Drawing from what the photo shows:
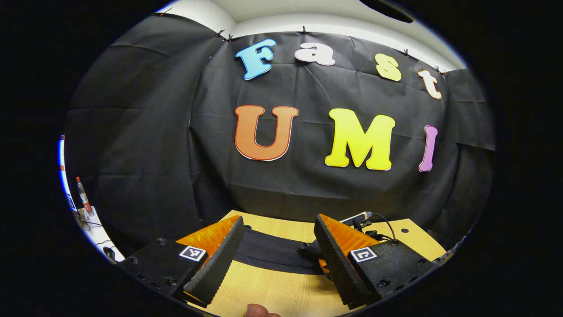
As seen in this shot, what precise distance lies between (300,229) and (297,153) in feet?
1.21

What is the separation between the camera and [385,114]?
507mm

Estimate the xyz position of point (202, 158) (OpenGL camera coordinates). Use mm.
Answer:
(-358, -2, -598)

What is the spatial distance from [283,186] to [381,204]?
46.9 cm

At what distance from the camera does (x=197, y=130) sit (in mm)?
577

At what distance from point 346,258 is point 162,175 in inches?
28.26

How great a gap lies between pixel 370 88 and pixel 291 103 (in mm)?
377

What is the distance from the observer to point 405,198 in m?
0.51

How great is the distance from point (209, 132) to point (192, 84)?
13.22 inches

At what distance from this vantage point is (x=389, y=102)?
0.50 meters

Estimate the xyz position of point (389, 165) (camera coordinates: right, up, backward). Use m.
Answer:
(0.472, -0.034, -0.514)

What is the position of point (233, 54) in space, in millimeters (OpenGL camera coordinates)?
(-254, 610, -550)

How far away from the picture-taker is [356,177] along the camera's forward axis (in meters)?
0.55

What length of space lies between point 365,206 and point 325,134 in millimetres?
404

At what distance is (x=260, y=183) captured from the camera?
587 mm

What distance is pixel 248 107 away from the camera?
56.1 cm

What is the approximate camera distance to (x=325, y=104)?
52.9 centimetres

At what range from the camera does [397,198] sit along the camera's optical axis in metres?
0.52
